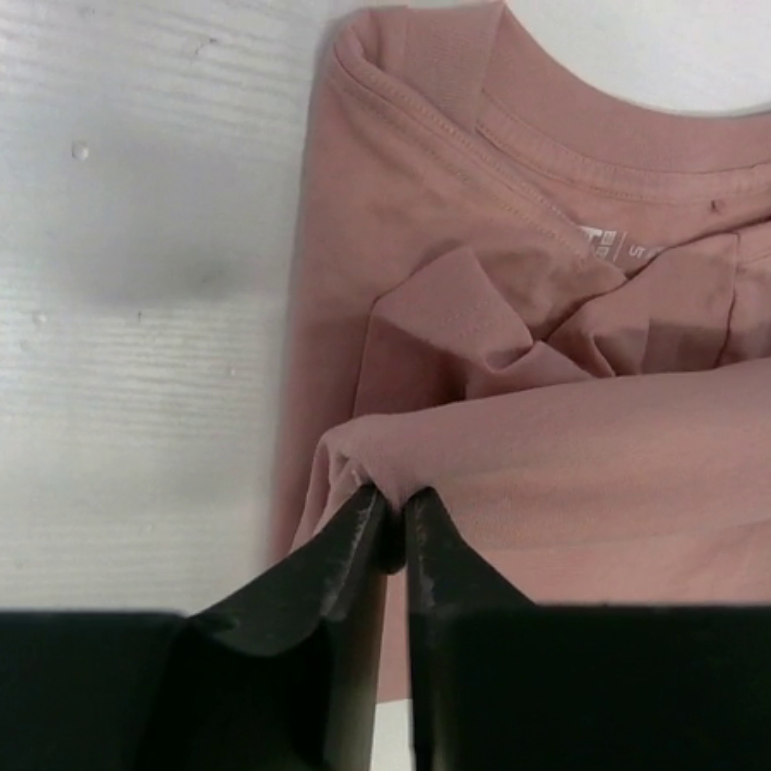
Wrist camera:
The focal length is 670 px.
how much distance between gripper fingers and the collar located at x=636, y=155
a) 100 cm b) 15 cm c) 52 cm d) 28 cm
b) 15 cm
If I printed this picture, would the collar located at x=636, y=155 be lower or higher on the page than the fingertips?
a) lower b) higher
b) higher
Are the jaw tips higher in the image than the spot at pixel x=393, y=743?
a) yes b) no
a) yes
